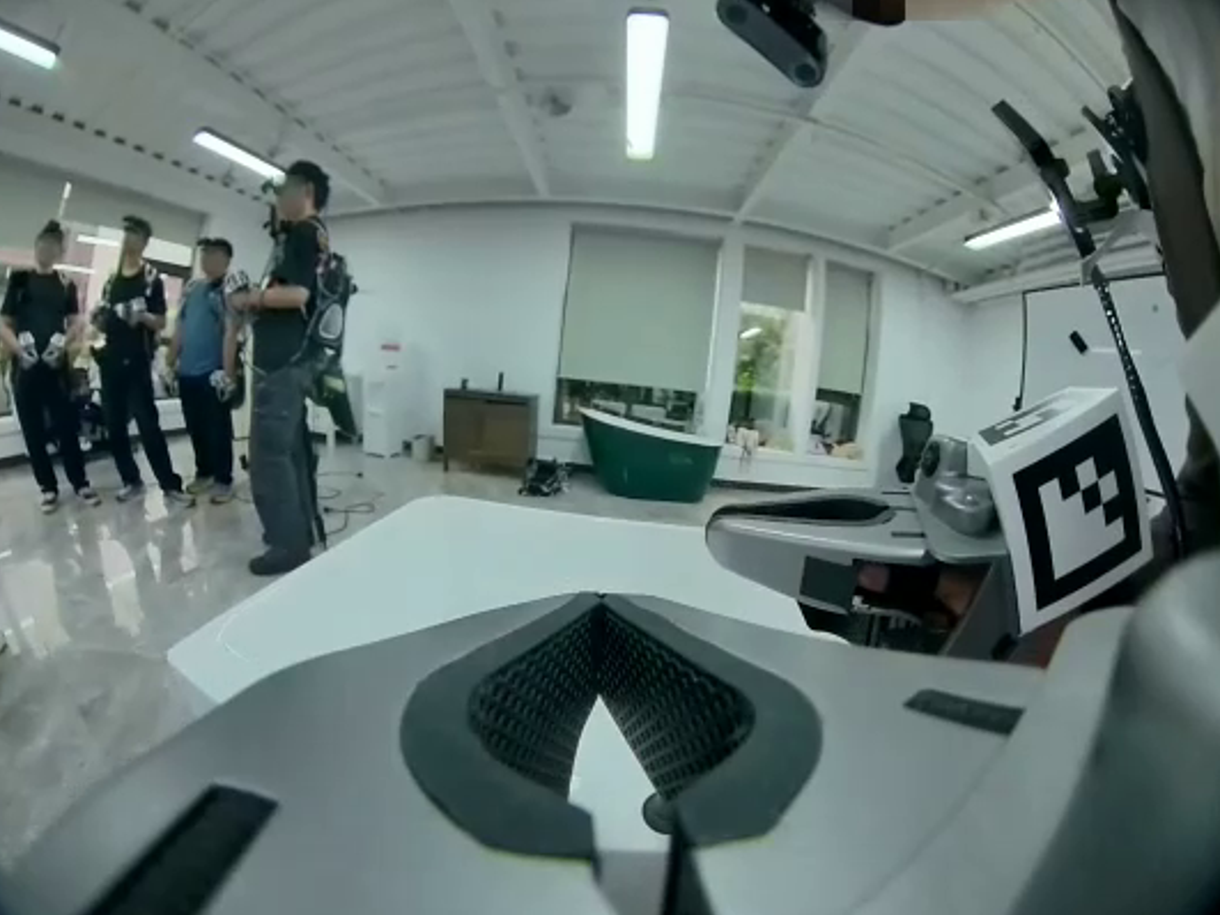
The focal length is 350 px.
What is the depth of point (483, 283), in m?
3.301
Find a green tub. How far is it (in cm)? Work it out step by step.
Location: (649, 458)
Edge pixels: (589, 447), (711, 479)
Size in the image = √((711 − 589)² + (479 − 447)²) = 126 px
True size ≈ 105.4 cm
Depth = focal length × true size / size in the image = 350 × 105.4 / 126 = 292.8 cm
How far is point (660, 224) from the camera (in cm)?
319.2
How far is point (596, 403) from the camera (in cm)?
356.5
